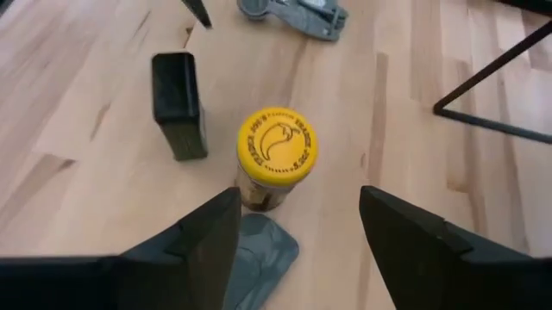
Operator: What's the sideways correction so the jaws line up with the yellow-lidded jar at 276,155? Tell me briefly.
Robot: 1.0 centimetres to the left, more or less.
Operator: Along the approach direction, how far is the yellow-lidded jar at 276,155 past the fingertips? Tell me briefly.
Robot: Around 4.6 centimetres to go.
